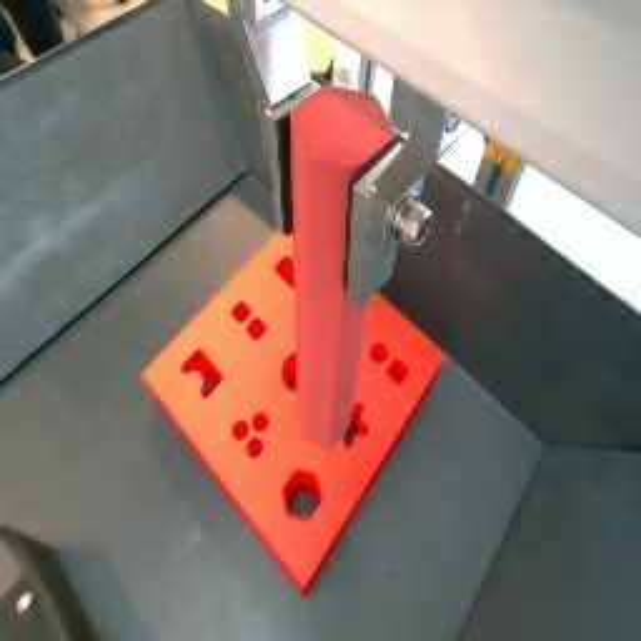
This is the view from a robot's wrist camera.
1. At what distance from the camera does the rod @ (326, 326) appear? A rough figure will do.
About 16cm.
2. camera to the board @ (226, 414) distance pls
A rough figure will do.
About 39cm.
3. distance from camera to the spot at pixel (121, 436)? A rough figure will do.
About 43cm.
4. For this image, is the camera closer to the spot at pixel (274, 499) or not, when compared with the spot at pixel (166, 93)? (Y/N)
Y.
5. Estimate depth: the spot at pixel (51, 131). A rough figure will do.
About 47cm.
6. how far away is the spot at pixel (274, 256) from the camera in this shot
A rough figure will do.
About 48cm.
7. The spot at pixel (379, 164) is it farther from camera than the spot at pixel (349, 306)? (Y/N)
N.
